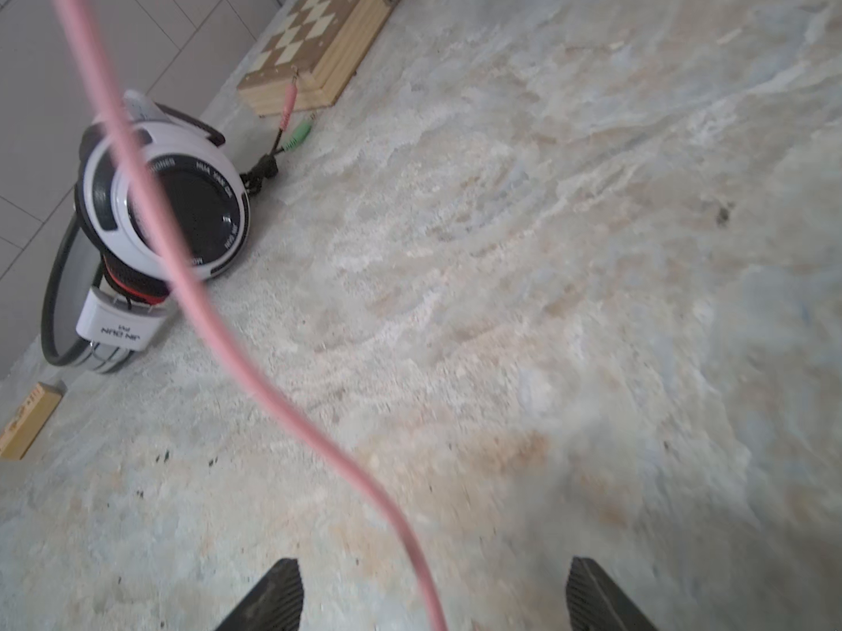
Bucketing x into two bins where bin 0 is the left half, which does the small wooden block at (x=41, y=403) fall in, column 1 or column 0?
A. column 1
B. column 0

B

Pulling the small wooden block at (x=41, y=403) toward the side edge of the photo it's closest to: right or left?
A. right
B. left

B

